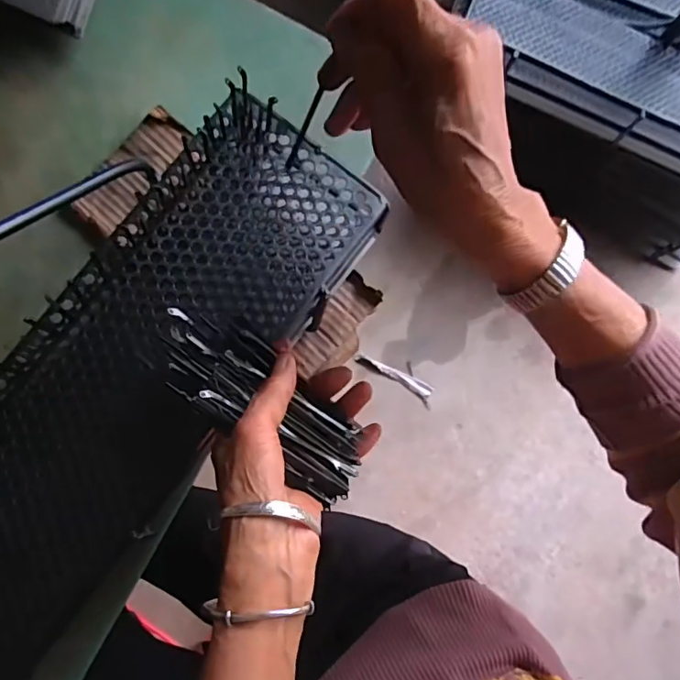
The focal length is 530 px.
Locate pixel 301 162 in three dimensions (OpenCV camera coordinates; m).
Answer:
(-0.031, -0.124, 0.418)

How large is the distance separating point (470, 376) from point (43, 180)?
2.782ft

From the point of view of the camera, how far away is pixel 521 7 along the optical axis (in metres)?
0.961

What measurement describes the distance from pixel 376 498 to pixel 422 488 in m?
0.101

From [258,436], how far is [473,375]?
2.884ft

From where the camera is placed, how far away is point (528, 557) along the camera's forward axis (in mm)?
1048

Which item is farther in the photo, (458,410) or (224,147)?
(458,410)

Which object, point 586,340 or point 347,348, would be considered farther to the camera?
point 347,348

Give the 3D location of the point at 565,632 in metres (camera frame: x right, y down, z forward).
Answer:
(0.447, 0.583, 1.006)

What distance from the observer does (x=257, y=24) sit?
0.533m

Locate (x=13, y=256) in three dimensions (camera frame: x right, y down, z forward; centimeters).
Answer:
(-27.1, -6.6, 43.9)

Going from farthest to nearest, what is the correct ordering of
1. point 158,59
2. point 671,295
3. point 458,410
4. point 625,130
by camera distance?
point 671,295
point 458,410
point 625,130
point 158,59

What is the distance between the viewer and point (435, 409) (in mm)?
1089

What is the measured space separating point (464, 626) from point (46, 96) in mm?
572

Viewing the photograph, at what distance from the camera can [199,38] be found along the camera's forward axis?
20.72 inches

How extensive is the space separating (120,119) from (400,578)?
47.6 cm

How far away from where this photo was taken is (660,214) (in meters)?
1.173

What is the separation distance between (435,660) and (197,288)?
0.319 m

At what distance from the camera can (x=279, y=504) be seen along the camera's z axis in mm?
274

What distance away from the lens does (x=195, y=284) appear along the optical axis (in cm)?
38.3

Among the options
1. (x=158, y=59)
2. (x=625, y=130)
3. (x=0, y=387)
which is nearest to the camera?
(x=0, y=387)

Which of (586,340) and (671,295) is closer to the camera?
(586,340)

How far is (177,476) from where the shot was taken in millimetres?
379
